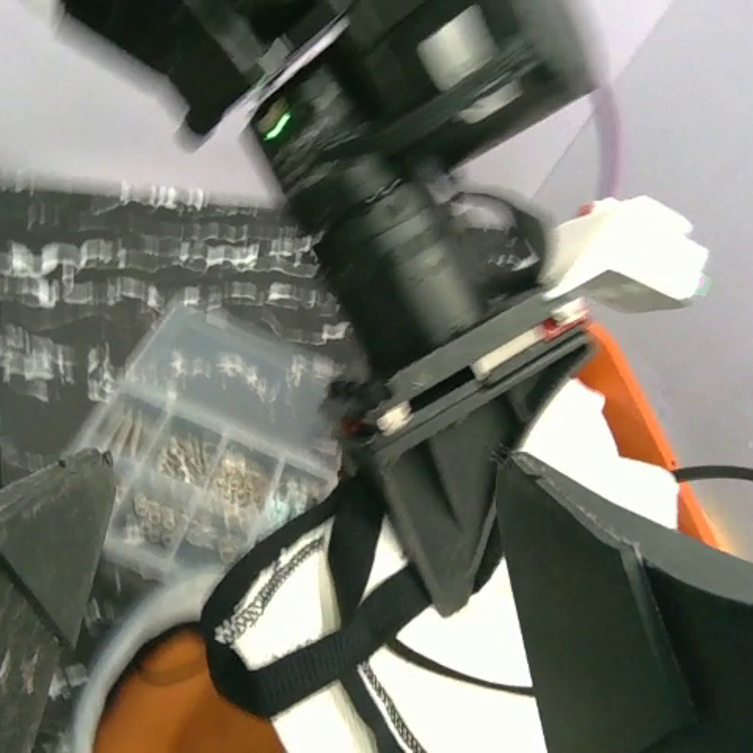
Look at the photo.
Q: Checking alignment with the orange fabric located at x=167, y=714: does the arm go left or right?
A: left
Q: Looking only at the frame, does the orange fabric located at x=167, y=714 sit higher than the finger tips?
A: no
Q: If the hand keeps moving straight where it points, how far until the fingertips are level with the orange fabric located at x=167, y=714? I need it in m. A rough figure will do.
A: 0.03
